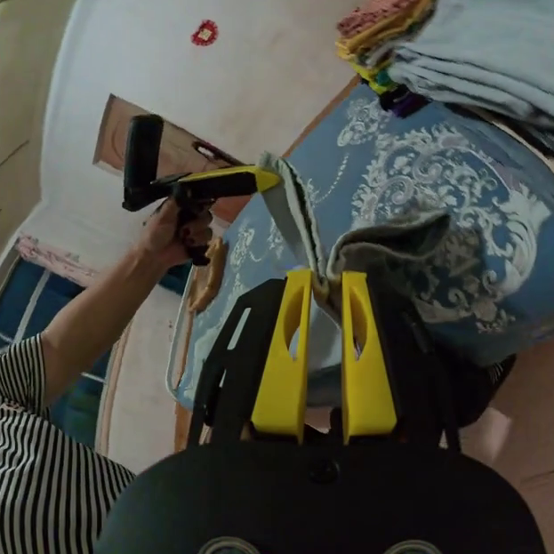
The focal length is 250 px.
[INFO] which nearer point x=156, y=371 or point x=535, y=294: Point x=535, y=294
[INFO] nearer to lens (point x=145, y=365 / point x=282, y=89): Point x=282, y=89
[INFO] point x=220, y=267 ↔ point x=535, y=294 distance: 141 centimeters
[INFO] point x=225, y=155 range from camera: 293 centimeters
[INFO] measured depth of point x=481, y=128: 26 centimeters
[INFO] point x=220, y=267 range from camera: 145 centimeters
